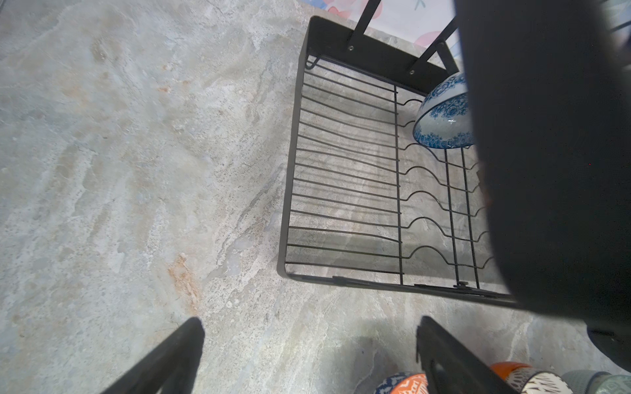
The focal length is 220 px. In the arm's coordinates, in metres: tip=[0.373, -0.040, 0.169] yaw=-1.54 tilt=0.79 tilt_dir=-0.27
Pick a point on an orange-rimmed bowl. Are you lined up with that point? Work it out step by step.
Orange-rimmed bowl: pixel (502, 368)
Where the gripper would land, going straight down: (266, 293)
Offset right in the picture ≈ 0.273 m
Offset up in the picture ≈ -0.081 m
Picture right, in the arm's axes = (cos(yaw), sin(yaw)) = (cos(-1.54), sin(-1.54)) = (0.031, -1.000)
Picture up, in the arm's axes = (-sin(yaw), cos(yaw)) = (1.000, 0.031)
Move = offset right * picture right + offset up * picture up = 0.273 * (0.031, -1.000) + (-0.081) * (1.000, 0.031) = (-0.073, -0.276) m
Target = tip + move = (0.373, -0.040) + (-0.073, -0.276) = (0.300, -0.316) m
Length of the move = sqrt((-0.073)^2 + (-0.276)^2) = 0.285 m
Lined up (within 0.02 m)? 0.285 >= 0.02, so no
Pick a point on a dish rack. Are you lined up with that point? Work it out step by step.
Dish rack: pixel (384, 226)
Where the gripper would land, going straight down: (266, 293)
Offset right in the picture ≈ 0.156 m
Offset up in the picture ≈ 0.075 m
Picture right, in the arm's axes = (cos(yaw), sin(yaw)) = (cos(-1.54), sin(-1.54)) = (0.031, -1.000)
Picture up, in the arm's axes = (-sin(yaw), cos(yaw)) = (1.000, 0.031)
Move = offset right * picture right + offset up * picture up = 0.156 * (0.031, -1.000) + 0.075 * (1.000, 0.031) = (0.080, -0.154) m
Target = tip + move = (0.373, -0.040) + (0.080, -0.154) = (0.453, -0.194) m
Length of the move = sqrt(0.080^2 + (-0.154)^2) = 0.174 m
Lined up (within 0.02 m)? 0.174 >= 0.02, so no
